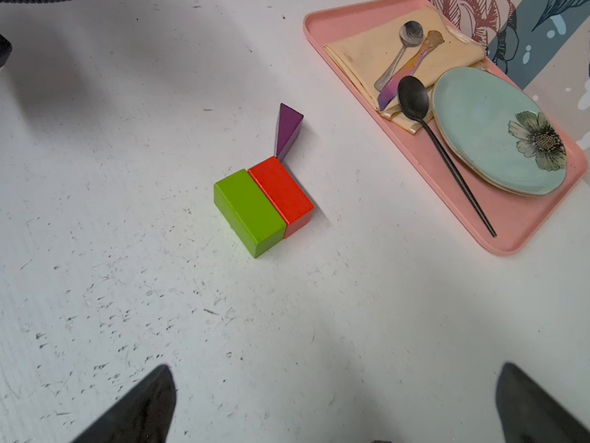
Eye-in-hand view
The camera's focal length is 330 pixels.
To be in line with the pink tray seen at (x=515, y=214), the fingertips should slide 8.1 in right.
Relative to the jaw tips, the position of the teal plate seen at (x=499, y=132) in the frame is higher.
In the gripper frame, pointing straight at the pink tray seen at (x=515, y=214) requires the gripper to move down.
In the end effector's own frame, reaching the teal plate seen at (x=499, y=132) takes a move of 8.4 in right, 1.8 in down and 14.7 in forward.
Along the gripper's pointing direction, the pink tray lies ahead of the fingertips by 10.8 in.
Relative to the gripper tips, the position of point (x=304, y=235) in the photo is higher.
